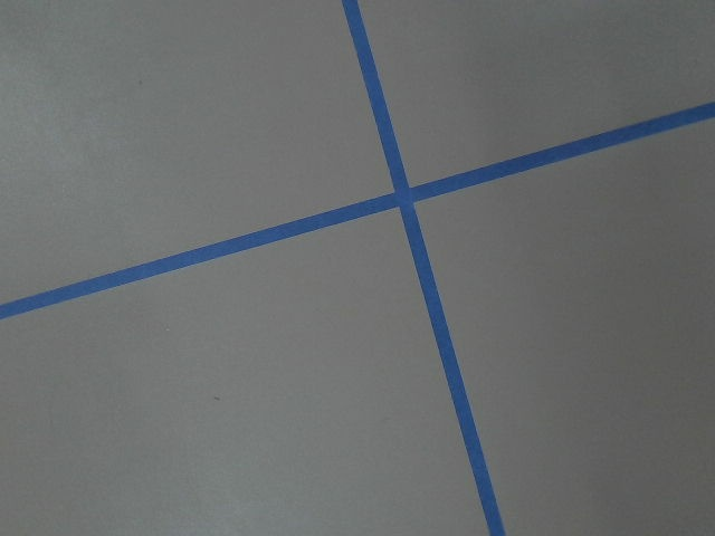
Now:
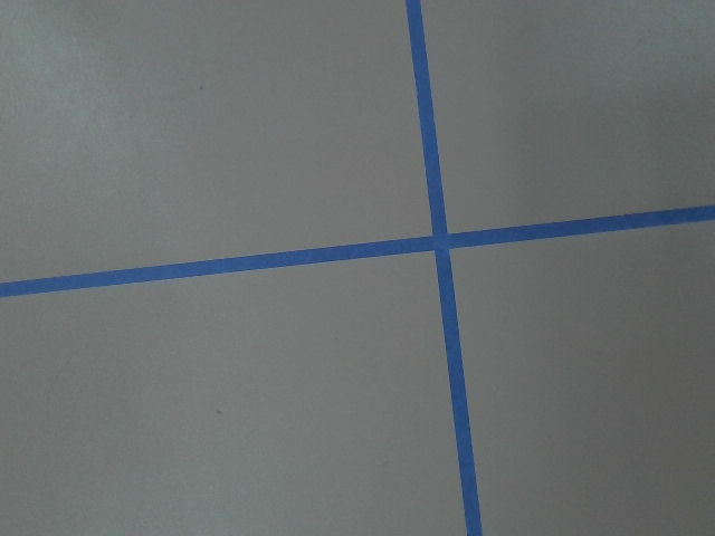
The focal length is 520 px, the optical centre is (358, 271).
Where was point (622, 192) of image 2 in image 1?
[576, 117]
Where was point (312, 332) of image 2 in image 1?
[292, 306]
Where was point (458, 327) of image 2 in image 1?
[434, 278]
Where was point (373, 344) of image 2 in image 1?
[354, 308]
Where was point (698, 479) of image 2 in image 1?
[689, 386]
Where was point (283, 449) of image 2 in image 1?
[284, 423]
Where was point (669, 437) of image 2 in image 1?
[656, 350]
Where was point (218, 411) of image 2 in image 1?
[215, 398]
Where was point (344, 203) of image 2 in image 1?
[302, 175]
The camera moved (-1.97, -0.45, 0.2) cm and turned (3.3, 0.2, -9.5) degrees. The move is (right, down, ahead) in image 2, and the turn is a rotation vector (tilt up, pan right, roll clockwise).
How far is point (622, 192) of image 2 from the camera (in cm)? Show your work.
Match in image 1: (576, 117)
Lens distortion: small
With the camera's turn undone = (576, 117) rotated by (-3.3, -0.2, 9.5) degrees = (591, 186)
Shift in x = 591 - 622 = -31 px
Pixels from centre = 591 - 358 = 233 px
Depth = (focal length × move right - pixels from centre × move ahead) / shift = (520 × (-1.97) - 233 × 0.2) / (-31) = (-1024.4 - 46.6) / (-31) = -1071 / (-31) = 34.5 cm
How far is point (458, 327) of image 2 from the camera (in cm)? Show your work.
Match in image 1: (434, 278)
Lens distortion: small
With the camera's turn undone = (434, 278) rotated by (-3.3, -0.2, 9.5) degrees = (428, 320)
Shift in x = 428 - 458 = -30 px
Pixels from centre = 428 - 358 = 70 px
Depth = (focal length × move right - pixels from centre × move ahead) / shift = (520 × (-1.97) - 70 × 0.2) / (-30) = (-1024.4 - 14) / (-30) = -1038.4 / (-30) = 34.6 cm
